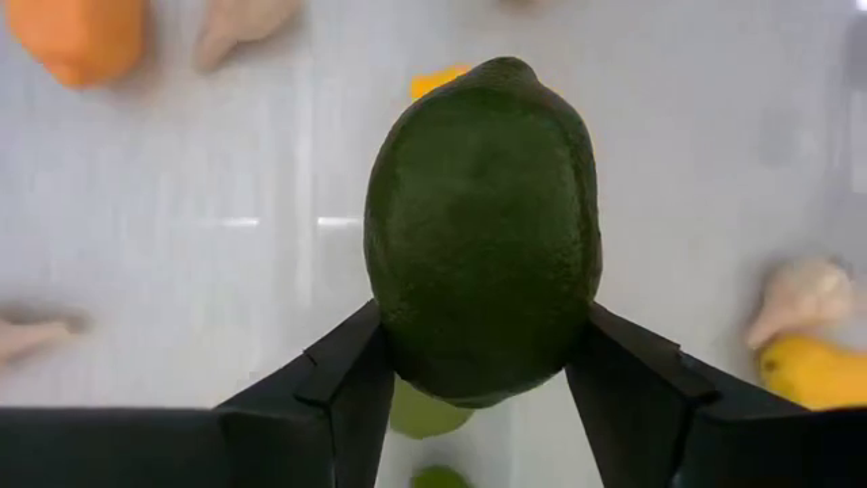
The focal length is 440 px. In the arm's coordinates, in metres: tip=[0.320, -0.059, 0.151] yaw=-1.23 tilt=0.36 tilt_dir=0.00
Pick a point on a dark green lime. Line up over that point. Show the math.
Dark green lime: pixel (482, 232)
Going straight down, the gripper lands at: (477, 324)
Error right in the picture ≈ -0.005 m
Error up in the picture ≈ 0.023 m
Picture right, in the arm's axes = (cos(yaw), sin(yaw)) = (cos(-1.23), sin(-1.23)) = (0.334, -0.942)
Picture up, in the arm's axes = (-sin(yaw), cos(yaw)) = (0.942, 0.334)
Move = error right × picture right + error up × picture up = -0.005 × (0.334, -0.942) + 0.023 × (0.942, 0.334) = (0.020, 0.012) m
Target = tip + move = (0.320, -0.059) + (0.020, 0.012) = (0.340, -0.047) m
Length of the move = √(0.020² + 0.012²) = 0.023 m
Lined up before moving (within 0.02 m)? 0.023 ≥ 0.02, so no
